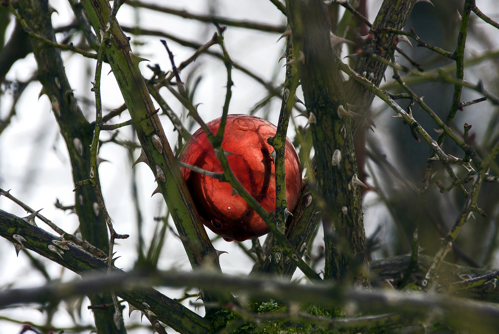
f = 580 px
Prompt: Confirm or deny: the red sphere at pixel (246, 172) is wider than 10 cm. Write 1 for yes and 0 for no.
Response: 0

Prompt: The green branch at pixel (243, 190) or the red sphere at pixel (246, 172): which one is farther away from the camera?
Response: the red sphere

